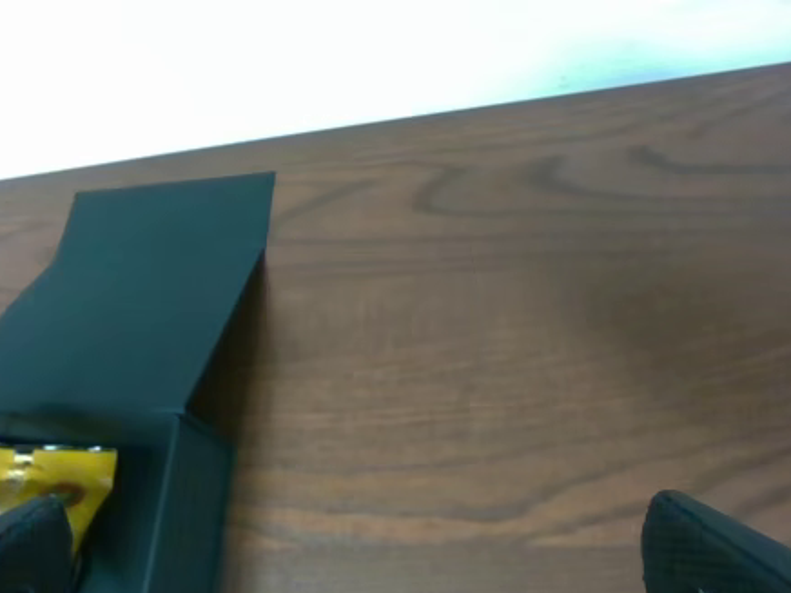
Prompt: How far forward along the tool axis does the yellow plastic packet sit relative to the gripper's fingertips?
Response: 25.0 centimetres

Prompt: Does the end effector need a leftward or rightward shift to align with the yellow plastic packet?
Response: left

